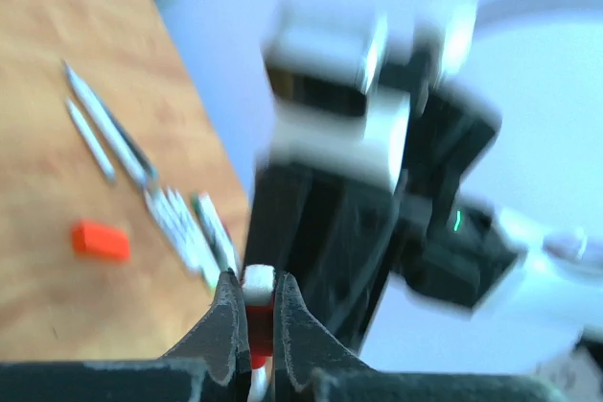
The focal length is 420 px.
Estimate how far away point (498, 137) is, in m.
0.640
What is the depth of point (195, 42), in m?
0.741
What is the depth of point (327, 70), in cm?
14.1
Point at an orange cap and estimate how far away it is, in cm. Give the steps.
Pixel: (100, 242)
Endpoints: (72, 235), (128, 244)
Apparent size = √((128 − 72)² + (244 − 235)²) = 57 px
Real size ≈ 5.1 cm
Depth = focal length × real size ÷ apparent size = 420 × 5.1 ÷ 57 = 37.6 cm
